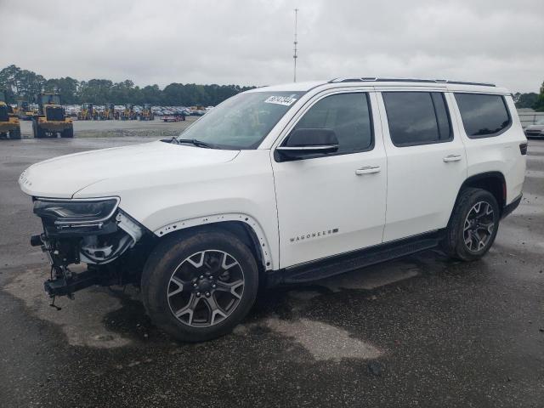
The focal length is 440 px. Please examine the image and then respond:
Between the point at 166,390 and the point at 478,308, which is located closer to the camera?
the point at 166,390

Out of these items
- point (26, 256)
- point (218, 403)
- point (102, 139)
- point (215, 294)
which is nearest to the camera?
point (218, 403)

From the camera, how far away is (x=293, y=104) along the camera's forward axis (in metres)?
3.70

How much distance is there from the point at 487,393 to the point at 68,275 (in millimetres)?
2908

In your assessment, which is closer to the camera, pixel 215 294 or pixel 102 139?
pixel 215 294

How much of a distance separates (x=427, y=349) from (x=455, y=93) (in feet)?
9.26

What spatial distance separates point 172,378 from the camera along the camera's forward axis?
9.61 ft

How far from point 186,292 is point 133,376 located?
2.16 ft

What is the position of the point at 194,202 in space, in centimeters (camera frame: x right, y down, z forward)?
(-54, -1, 310)

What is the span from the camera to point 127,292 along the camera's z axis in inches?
167

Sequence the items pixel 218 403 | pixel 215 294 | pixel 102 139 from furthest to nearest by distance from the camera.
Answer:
pixel 102 139 > pixel 215 294 > pixel 218 403

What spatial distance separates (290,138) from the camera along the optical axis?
11.3ft

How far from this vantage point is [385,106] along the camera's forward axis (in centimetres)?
415

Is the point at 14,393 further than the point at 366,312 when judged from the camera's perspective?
No

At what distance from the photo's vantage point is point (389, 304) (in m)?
4.03

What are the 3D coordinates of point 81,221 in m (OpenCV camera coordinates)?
(-1.23, 0.11, 2.86)

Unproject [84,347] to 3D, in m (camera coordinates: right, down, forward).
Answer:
(-1.39, 1.06, 3.30)

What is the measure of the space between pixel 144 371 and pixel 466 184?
374 cm

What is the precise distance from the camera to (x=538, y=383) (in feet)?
9.43

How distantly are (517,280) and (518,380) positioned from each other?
1959 millimetres

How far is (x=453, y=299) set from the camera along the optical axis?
4.15 meters

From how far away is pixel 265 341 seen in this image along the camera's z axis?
133 inches

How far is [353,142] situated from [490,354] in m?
1.98
